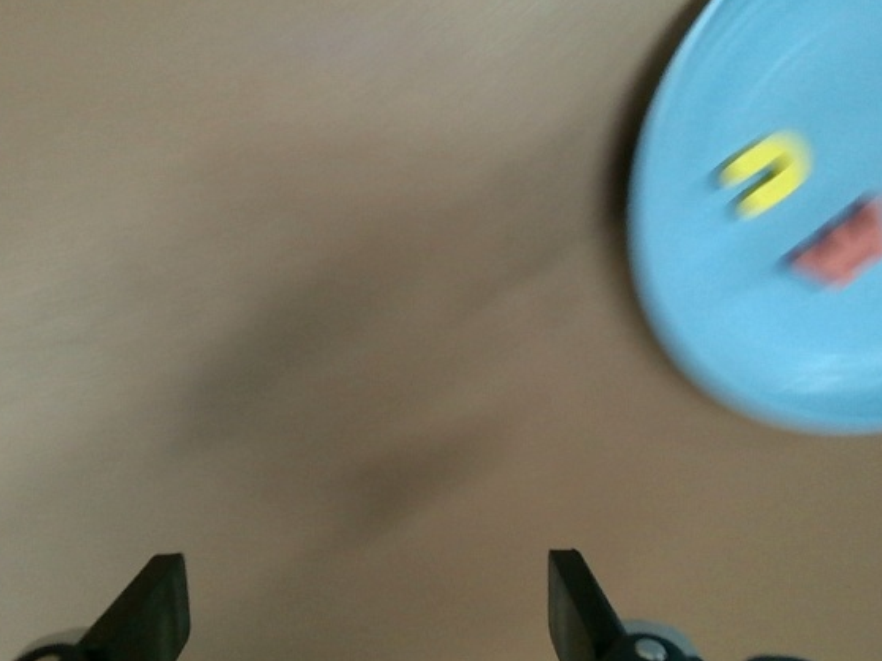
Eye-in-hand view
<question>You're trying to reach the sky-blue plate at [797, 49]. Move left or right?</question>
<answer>Right.</answer>
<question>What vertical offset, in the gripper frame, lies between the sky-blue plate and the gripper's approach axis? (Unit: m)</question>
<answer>Up 0.156 meters.</answer>
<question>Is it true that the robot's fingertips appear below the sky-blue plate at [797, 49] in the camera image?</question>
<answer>Yes.</answer>
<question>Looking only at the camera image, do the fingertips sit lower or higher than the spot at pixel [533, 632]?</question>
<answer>Higher.</answer>
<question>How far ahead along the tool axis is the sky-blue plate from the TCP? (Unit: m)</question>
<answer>0.070 meters.</answer>
